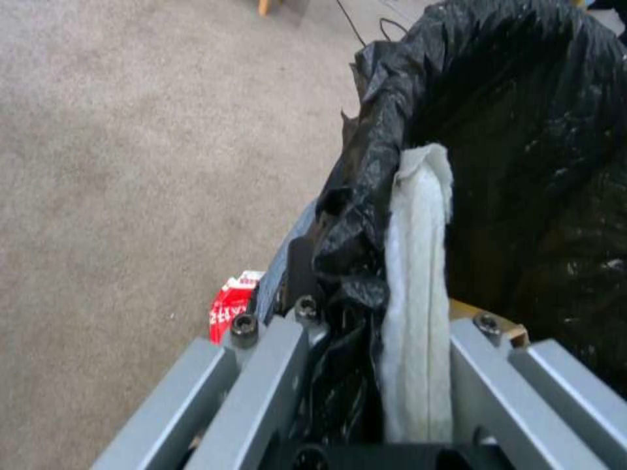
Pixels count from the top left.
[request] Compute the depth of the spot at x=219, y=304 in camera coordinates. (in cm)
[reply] About 50.6 cm.
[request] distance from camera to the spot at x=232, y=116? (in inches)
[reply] 32.6 in.
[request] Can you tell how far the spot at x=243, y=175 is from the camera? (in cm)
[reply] Estimated at 72.7 cm.
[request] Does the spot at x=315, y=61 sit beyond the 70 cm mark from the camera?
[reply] Yep.
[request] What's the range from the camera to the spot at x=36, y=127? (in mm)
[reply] Estimated at 596 mm.
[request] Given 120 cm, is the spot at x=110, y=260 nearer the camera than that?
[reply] Yep.
